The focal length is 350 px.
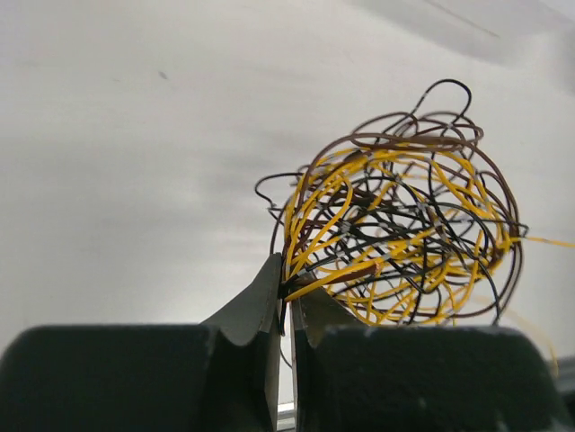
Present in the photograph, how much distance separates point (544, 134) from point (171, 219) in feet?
1.41

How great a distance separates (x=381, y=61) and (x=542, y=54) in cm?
22.1

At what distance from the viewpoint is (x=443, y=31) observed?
353 millimetres

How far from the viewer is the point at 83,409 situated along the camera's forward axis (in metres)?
0.03

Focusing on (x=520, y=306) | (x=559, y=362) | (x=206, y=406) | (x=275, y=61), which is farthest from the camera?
(x=559, y=362)

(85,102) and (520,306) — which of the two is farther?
(520,306)

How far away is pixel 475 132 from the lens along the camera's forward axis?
0.37 metres

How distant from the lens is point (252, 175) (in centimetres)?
29.5

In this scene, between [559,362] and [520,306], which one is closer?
[520,306]

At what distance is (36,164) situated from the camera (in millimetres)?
244

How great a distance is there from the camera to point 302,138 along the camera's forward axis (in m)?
0.31

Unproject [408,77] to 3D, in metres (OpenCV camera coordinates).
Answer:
(0.116, -0.141, 0.344)

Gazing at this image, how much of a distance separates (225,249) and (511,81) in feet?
1.20

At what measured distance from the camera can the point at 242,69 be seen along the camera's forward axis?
0.29 metres

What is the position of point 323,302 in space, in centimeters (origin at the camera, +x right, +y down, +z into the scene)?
(0.9, 2.1, 9.2)

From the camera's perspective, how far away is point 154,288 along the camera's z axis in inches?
10.78

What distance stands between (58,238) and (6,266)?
3.7 centimetres
